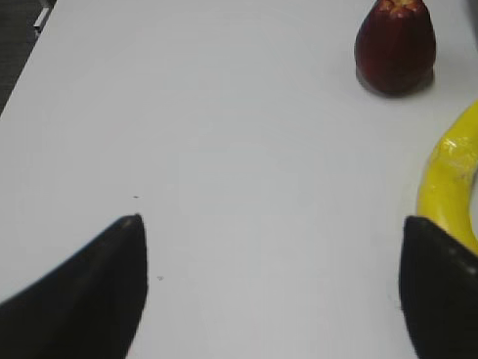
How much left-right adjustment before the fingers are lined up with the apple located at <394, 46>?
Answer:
Right 10.9 cm.
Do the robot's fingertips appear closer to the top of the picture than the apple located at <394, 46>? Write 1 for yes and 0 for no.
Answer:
0.
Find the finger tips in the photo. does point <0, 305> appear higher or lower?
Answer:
Lower.
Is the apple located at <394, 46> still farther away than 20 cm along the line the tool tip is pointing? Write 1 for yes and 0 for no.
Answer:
1
